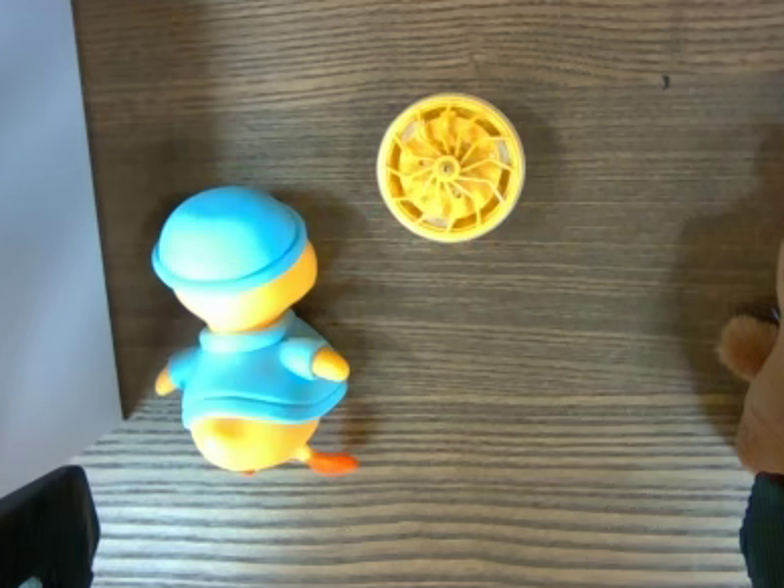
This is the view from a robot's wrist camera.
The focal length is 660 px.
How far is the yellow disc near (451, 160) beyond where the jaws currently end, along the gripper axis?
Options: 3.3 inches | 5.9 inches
5.9 inches
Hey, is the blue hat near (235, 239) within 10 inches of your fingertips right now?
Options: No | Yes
Yes
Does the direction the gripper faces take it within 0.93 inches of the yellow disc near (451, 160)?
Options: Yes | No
Yes
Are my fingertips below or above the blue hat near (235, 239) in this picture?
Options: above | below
below
